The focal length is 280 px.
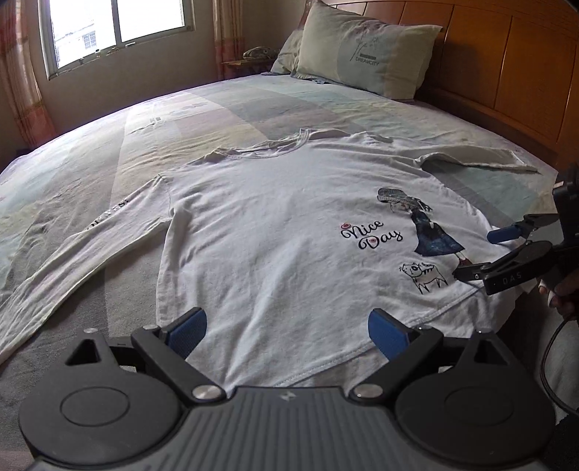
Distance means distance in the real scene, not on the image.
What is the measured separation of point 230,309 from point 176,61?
253.3 cm

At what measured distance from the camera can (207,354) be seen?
0.220 meters

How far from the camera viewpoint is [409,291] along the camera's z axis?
263 mm

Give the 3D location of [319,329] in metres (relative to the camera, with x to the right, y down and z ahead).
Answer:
(0.027, 0.085, 0.239)

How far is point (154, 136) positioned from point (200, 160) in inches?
10.74

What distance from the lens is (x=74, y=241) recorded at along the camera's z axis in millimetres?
327

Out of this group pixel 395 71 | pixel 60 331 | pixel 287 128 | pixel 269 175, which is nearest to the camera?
pixel 60 331

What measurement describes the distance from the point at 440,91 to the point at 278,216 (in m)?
0.914

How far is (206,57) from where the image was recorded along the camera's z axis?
2049mm

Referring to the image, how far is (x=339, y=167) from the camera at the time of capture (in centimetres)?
46.1

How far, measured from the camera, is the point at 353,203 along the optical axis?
1.235ft

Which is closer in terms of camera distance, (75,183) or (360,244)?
(360,244)

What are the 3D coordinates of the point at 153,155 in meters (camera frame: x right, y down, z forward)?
(-0.312, -0.187, 0.559)

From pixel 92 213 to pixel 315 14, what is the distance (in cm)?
122.9

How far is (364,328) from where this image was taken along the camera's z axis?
236 millimetres

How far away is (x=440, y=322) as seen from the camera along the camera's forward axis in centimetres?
23.6

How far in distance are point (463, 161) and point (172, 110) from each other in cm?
97.2

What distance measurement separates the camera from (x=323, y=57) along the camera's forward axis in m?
1.015

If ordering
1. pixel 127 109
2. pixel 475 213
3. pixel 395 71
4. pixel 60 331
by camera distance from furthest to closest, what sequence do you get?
pixel 127 109 → pixel 395 71 → pixel 475 213 → pixel 60 331

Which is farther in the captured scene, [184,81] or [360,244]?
[184,81]

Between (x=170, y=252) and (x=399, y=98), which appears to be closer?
(x=170, y=252)

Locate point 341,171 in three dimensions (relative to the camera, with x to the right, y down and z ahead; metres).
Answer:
(0.086, -0.106, 0.446)

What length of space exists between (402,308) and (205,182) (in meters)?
0.359
